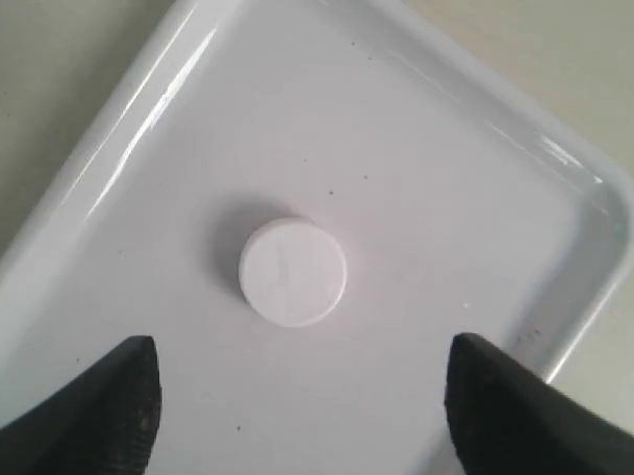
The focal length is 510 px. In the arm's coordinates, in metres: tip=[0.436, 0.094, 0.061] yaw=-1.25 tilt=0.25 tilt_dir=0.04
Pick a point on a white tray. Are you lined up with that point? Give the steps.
White tray: at (336, 114)
Spot straight below the gripper: (288, 303)
Offset right in the picture ≈ 0.018 m
Offset up in the picture ≈ 0.068 m
Picture right, in the arm's axes = (cos(yaw), sin(yaw)) = (cos(-1.25), sin(-1.25)) = (0.315, -0.949)
Picture up, in the arm's axes = (-sin(yaw), cos(yaw)) = (0.949, 0.315)
Move = offset right × picture right + offset up × picture up = 0.018 × (0.315, -0.949) + 0.068 × (0.949, 0.315) = (0.070, 0.004) m
New position = tip + move = (0.436, 0.094) + (0.070, 0.004) = (0.506, 0.098) m
Length of the move = √(0.070² + 0.004²) = 0.070 m
Lined up (within 0.02 m)? 0.070 ≥ 0.02, so no
